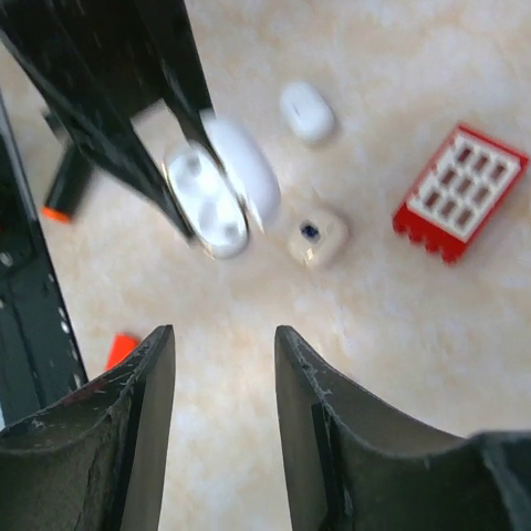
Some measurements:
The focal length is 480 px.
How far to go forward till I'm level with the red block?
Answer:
Roughly 22.6 centimetres
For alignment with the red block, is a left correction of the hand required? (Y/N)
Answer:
N
